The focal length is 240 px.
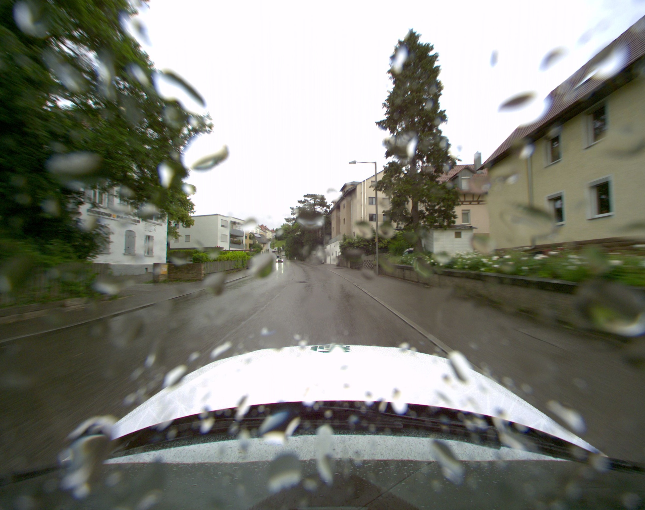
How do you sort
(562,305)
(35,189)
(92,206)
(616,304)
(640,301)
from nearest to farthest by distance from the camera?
(640,301) → (616,304) → (562,305) → (35,189) → (92,206)

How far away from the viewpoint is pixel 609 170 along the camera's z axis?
898 cm

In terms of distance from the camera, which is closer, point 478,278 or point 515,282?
point 515,282

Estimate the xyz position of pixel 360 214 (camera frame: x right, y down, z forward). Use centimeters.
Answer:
(561, -647, 4026)

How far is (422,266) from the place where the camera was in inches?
432

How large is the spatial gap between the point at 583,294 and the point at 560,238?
30.4ft

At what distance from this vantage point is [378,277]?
15.2 m

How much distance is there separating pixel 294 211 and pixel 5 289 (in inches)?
2610

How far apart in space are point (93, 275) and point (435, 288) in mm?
11767

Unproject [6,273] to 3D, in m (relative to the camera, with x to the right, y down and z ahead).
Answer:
(-7.43, 0.45, 5.60)

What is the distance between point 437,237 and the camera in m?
14.6

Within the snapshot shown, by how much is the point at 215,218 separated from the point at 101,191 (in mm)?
35532

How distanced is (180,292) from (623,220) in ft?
56.8

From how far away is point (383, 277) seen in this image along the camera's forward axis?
49.1 feet

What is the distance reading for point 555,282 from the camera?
4716 mm

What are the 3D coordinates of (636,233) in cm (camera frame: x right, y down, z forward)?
(1052, -68, 820)

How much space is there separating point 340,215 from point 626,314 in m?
44.7

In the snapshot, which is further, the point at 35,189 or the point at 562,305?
the point at 35,189

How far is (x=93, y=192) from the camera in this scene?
11322 millimetres

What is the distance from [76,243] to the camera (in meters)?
9.85

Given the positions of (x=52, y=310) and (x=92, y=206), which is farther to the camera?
(x=92, y=206)

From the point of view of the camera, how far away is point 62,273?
6.76 m

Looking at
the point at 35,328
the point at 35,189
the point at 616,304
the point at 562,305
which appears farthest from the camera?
the point at 35,189
